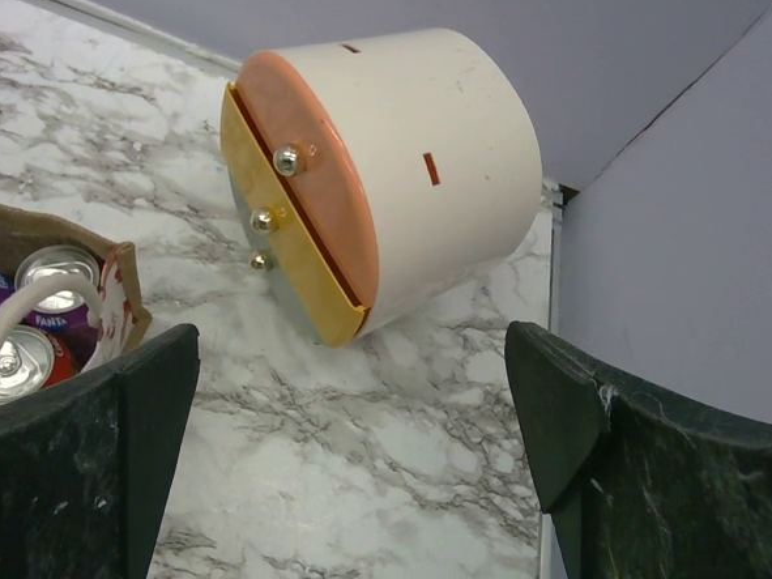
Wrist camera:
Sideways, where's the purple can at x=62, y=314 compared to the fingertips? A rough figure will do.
left 213 millimetres
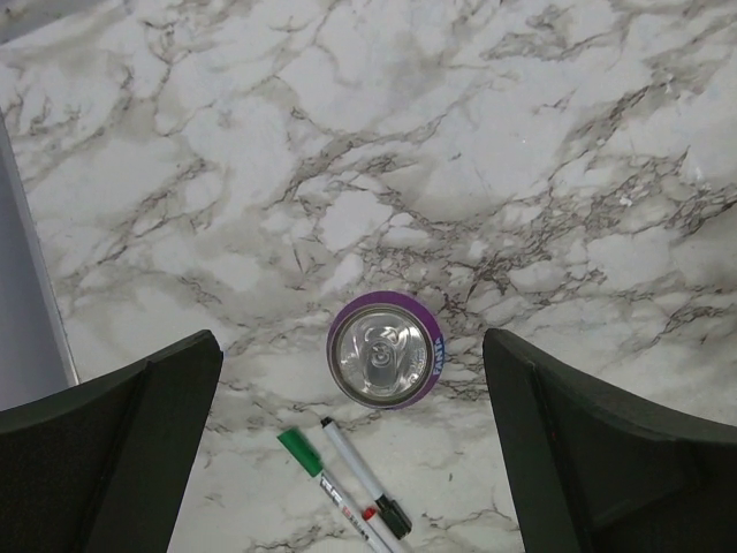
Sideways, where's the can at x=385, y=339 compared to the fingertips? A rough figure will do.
right 14 millimetres
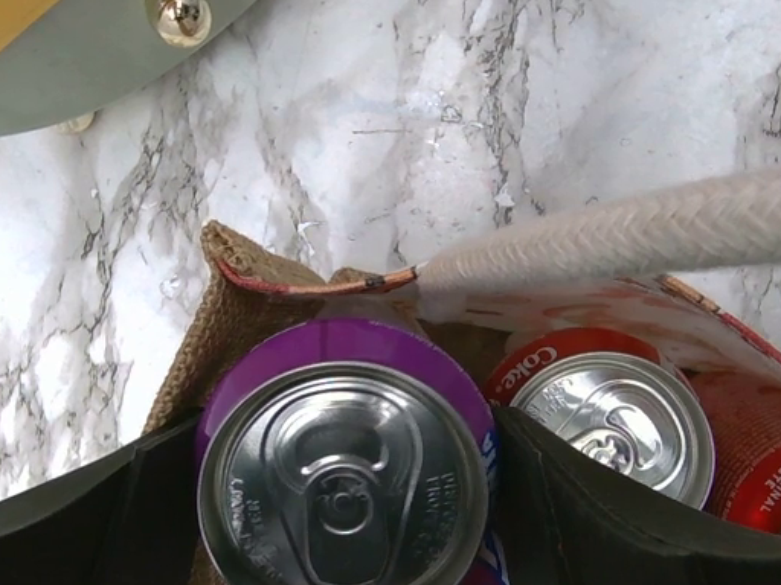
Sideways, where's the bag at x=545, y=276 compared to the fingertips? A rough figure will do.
right 31 millimetres
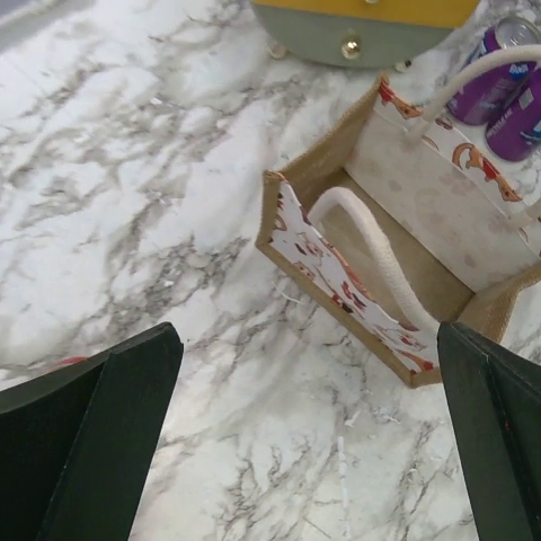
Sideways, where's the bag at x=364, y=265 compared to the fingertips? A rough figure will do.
right 46 millimetres
